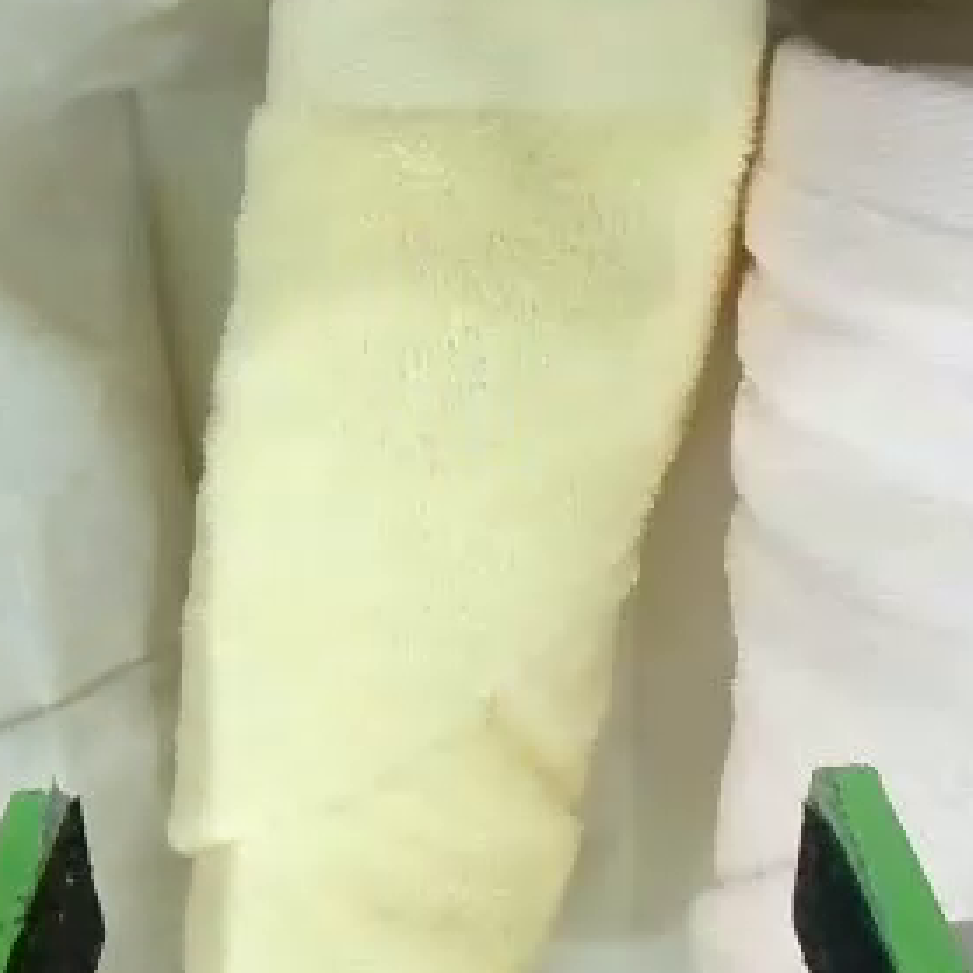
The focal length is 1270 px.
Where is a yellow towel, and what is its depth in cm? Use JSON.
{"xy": [449, 509], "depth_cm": 19.6}
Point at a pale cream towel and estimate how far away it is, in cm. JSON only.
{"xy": [957, 582], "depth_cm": 17.8}
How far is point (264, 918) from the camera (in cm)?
22.4
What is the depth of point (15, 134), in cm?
21.7
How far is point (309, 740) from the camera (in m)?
0.213
